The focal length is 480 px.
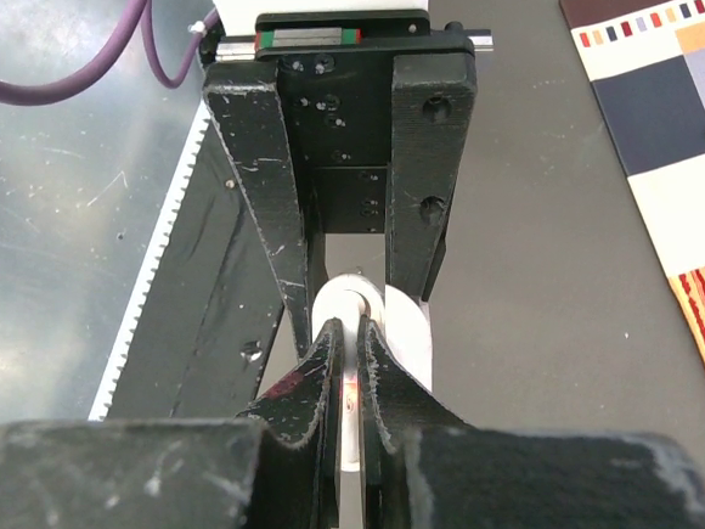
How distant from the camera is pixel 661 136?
0.410m

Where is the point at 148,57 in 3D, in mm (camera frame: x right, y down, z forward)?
(-138, -140, 324)

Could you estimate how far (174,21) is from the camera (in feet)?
1.450

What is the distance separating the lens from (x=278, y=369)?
0.408m

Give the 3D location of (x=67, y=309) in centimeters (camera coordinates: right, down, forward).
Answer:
(-24.8, 3.9, 41.7)

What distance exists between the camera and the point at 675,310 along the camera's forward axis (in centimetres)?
39.5

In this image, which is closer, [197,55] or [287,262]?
[287,262]

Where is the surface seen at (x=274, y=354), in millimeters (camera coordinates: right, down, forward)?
(-67, 77, 409)

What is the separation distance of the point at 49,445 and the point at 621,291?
44.4cm

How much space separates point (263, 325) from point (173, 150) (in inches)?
6.93

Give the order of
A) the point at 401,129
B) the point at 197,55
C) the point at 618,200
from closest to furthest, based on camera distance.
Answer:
the point at 401,129 → the point at 618,200 → the point at 197,55

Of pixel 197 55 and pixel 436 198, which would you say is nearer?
pixel 436 198

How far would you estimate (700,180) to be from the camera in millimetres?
404

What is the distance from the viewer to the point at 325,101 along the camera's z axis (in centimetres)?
14.3

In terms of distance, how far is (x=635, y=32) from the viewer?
0.421 meters

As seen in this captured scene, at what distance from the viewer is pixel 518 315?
0.402 metres

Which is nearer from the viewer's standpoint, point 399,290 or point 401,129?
point 401,129

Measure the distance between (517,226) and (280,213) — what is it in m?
0.307

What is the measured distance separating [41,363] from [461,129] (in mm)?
429

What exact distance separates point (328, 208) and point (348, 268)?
0.728 ft

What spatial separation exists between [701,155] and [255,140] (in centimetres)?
43.4

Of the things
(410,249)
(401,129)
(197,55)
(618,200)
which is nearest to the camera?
(401,129)

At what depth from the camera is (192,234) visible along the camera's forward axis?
41.7 centimetres
